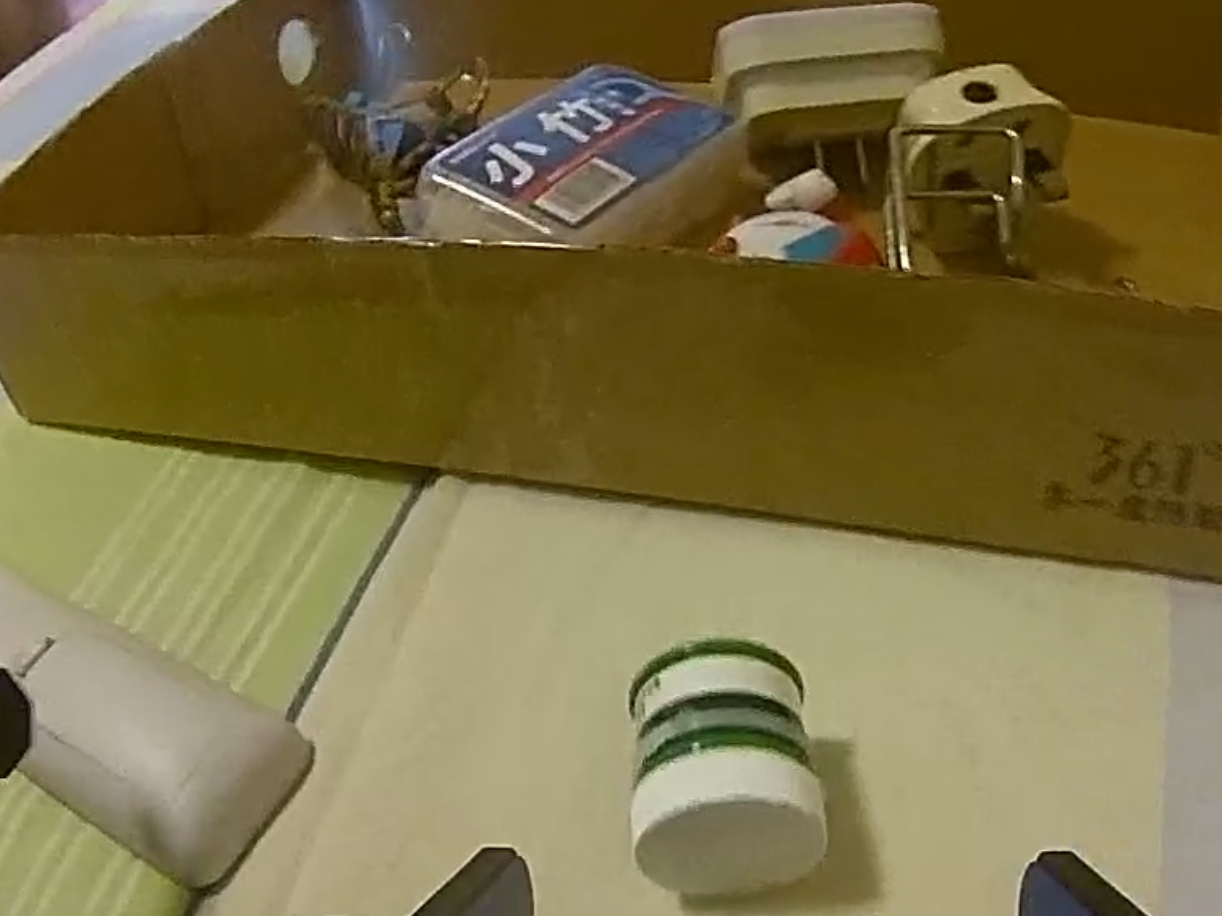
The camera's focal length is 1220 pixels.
Whats the length of the small white green-banded jar seen at (727, 790)
Give it in centimetres. No need to be exact.
Answer: Around 4 cm
how far away is the shallow brown cardboard box seen at (1132, 403) from the camera in this shot
Give it in centimetres. No need to be exact.
Answer: Around 22 cm
Estimate the small white green-banded jar seen at (727, 790)'s real width, not how big it looks in the image. Give it in centimetres. No need to be exact.
Answer: Around 3 cm
